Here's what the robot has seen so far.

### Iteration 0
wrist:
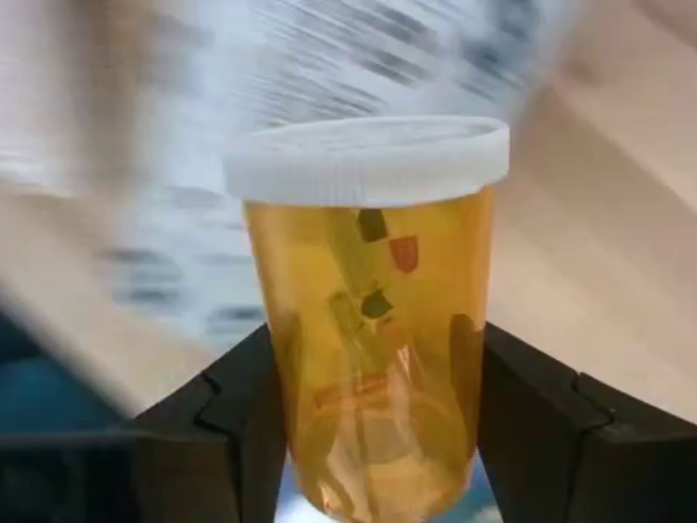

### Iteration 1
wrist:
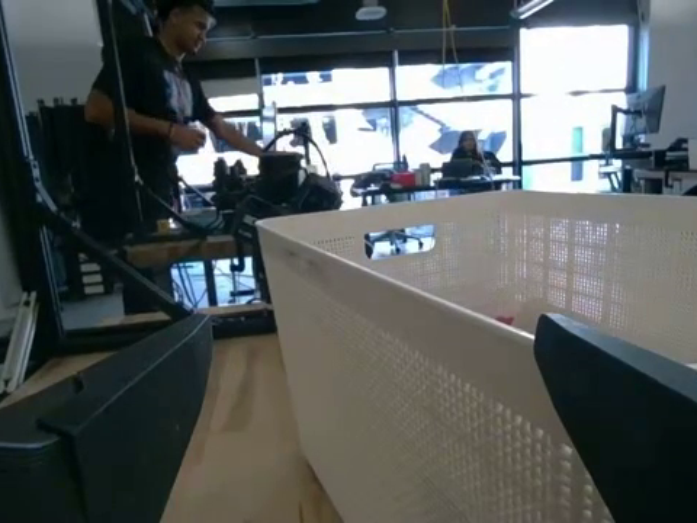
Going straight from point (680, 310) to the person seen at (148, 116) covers 180.1 cm.
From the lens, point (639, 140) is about 426.5 cm away.
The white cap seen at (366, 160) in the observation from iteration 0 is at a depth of 6.0 cm.
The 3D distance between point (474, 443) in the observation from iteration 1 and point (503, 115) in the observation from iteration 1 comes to 513.9 cm.
